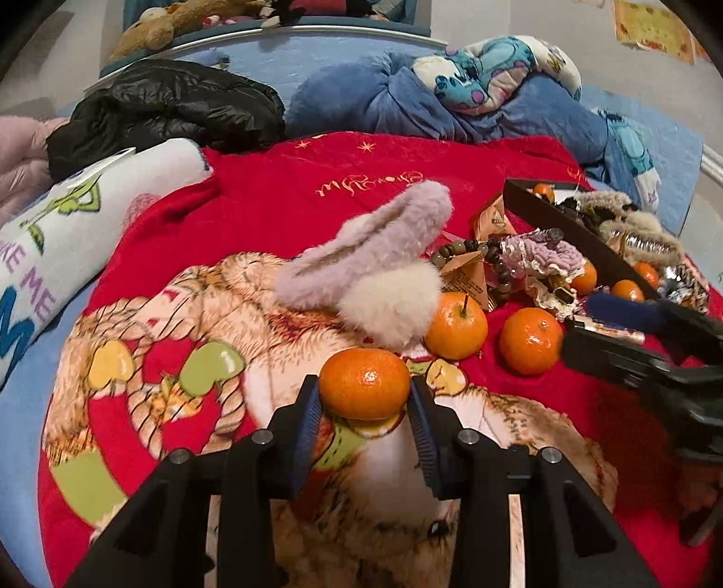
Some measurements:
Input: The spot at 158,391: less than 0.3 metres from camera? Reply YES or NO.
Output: YES
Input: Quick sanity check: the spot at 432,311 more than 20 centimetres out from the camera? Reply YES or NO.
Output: NO
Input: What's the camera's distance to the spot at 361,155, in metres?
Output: 0.486 metres
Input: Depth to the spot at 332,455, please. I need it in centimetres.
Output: 10.6 centimetres
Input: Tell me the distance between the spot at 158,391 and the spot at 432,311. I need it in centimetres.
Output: 15.2 centimetres
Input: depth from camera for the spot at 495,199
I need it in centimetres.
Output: 24.5 centimetres
